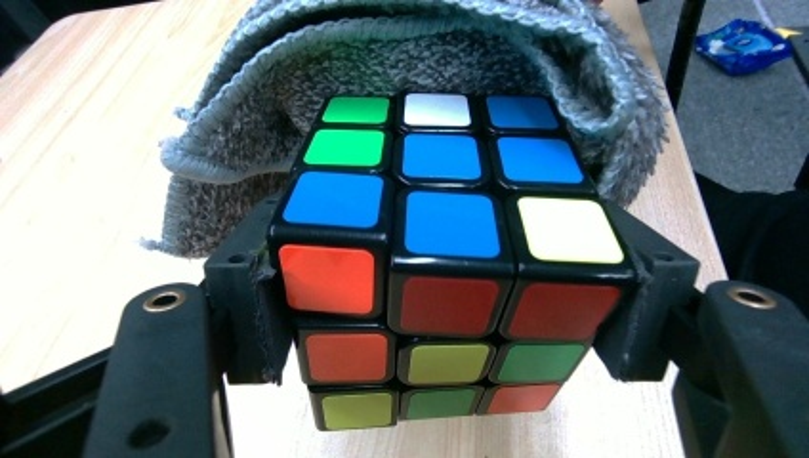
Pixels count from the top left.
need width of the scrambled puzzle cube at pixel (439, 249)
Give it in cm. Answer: around 6.3cm
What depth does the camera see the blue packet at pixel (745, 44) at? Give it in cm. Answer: around 112.9cm
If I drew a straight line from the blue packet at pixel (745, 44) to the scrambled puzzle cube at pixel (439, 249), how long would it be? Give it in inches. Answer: around 58.9in
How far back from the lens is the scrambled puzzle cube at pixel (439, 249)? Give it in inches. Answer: around 2.8in
